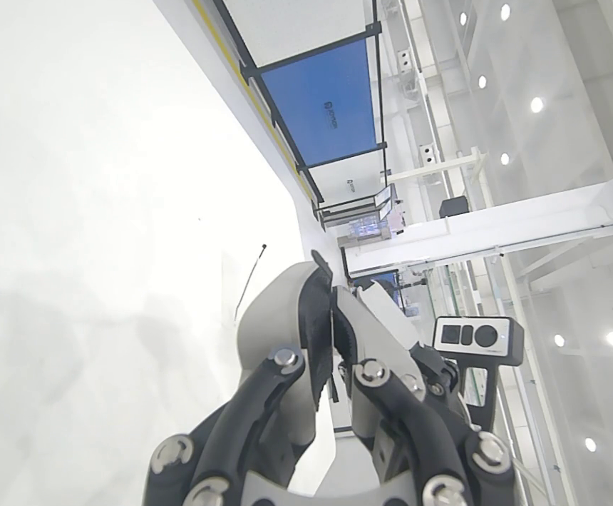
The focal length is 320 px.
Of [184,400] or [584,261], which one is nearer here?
[184,400]

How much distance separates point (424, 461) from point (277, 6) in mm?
2043

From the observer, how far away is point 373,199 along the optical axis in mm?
3184

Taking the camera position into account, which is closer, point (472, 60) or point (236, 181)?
point (236, 181)

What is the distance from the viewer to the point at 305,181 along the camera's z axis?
9.516ft

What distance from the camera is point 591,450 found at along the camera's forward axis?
3.280 metres

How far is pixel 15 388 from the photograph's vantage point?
150 millimetres

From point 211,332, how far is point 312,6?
1.887 metres

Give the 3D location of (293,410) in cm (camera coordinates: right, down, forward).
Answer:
(-0.3, 4.6, 8.9)

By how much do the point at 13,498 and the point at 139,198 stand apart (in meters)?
0.189

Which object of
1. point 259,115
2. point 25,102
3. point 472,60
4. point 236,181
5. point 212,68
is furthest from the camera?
point 472,60

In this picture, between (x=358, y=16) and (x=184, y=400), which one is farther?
(x=358, y=16)

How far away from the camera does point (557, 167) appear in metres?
3.368

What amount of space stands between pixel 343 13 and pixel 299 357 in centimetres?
205.8

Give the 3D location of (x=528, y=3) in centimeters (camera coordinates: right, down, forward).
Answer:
(242.4, -269.0, 349.0)

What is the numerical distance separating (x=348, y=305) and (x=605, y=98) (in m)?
4.266

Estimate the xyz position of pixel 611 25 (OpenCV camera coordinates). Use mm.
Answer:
(2638, -1946, 2717)

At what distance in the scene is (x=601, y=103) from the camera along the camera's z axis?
2.975 m

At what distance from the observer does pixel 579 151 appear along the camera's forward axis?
3.107 metres

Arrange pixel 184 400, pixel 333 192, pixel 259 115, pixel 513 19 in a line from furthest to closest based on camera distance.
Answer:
pixel 513 19 → pixel 333 192 → pixel 259 115 → pixel 184 400

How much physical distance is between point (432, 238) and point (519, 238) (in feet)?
2.535

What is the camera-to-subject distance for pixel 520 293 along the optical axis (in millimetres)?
4162

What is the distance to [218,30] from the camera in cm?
177.4
